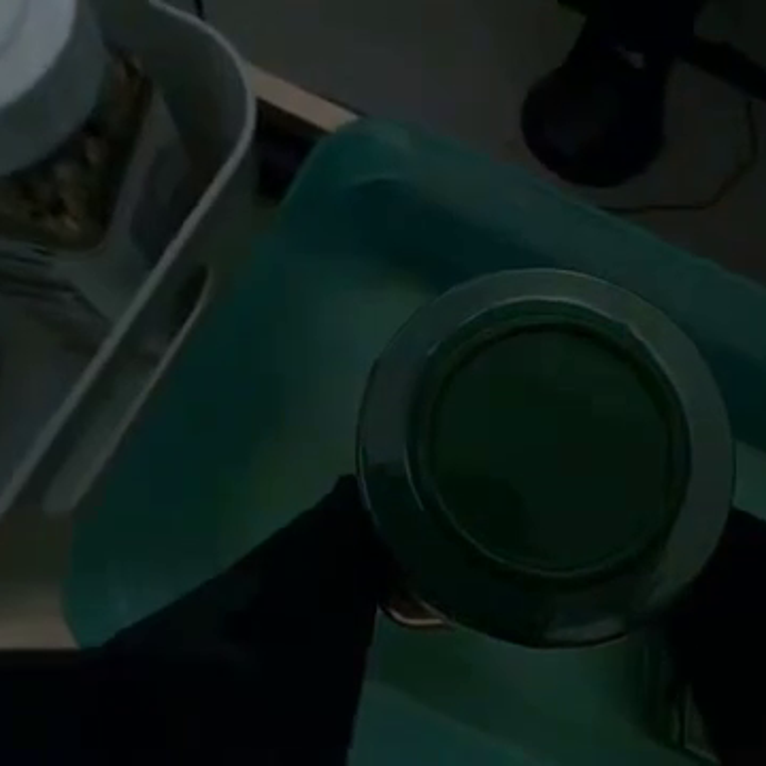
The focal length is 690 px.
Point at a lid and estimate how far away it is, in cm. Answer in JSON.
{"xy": [547, 454], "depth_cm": 8.0}
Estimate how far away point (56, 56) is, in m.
0.105
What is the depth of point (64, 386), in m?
0.193
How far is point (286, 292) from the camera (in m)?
0.201
